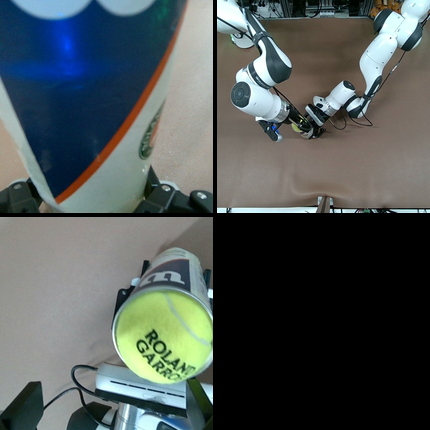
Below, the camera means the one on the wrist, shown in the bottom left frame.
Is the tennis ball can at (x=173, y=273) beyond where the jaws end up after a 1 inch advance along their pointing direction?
No
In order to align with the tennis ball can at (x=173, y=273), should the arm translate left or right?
Pretty sure it's right.
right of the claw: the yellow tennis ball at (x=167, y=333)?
Yes
